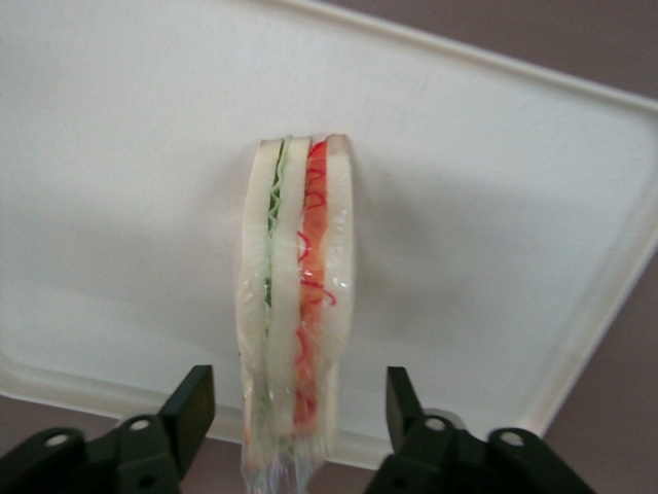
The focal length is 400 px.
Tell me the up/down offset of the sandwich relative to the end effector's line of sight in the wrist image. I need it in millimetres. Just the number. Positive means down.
-29

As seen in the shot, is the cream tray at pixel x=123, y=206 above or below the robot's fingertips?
above

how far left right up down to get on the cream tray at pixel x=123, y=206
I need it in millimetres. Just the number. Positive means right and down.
(-103, -67)

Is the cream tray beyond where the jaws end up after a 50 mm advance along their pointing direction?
yes

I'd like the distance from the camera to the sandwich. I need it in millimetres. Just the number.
164

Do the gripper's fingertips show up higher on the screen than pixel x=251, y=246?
no

